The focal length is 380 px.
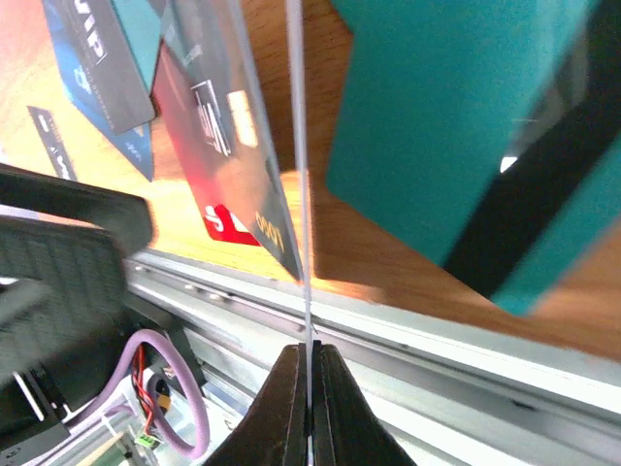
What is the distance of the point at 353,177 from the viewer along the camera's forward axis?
0.090 metres

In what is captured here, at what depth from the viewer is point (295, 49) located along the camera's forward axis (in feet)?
0.283

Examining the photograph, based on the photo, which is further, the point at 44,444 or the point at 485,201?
the point at 44,444

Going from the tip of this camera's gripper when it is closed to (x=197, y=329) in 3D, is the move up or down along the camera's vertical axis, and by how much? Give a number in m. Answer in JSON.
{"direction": "down", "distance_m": 0.023}

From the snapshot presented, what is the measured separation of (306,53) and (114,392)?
0.931ft

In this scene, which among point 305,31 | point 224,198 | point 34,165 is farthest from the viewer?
point 34,165

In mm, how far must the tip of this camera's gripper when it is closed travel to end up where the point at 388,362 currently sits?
36

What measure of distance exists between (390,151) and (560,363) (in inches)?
2.38

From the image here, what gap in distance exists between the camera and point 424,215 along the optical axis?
80 mm

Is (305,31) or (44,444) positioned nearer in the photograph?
(305,31)

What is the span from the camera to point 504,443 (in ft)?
0.318

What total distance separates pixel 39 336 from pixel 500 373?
0.105 m

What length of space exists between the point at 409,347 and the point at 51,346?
0.091 m

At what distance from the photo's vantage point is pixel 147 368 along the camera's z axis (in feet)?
0.956

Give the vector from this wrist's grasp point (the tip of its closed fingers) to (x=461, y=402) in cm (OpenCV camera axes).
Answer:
(4.1, 1.3, 0.7)

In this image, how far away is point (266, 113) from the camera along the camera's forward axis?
0.102 meters

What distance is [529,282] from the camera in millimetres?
71

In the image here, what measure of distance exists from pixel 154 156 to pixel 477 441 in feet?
0.499

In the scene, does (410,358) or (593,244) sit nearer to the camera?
(593,244)

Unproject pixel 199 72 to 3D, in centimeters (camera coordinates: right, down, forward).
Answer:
(-3.1, -4.5, 10.9)

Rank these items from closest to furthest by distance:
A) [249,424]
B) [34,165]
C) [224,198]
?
[249,424] → [224,198] → [34,165]

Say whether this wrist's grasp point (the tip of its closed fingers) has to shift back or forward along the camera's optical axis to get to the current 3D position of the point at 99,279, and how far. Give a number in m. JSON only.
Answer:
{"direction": "back", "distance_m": 0.018}

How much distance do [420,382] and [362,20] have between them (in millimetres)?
96

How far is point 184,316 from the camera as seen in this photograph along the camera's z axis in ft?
0.714

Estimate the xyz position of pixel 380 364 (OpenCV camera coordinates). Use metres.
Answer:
(0.023, 0.043, 0.122)

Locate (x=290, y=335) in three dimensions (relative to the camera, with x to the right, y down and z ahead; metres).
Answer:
(-0.007, 0.043, 0.155)

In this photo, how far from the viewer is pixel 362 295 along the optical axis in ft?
0.349
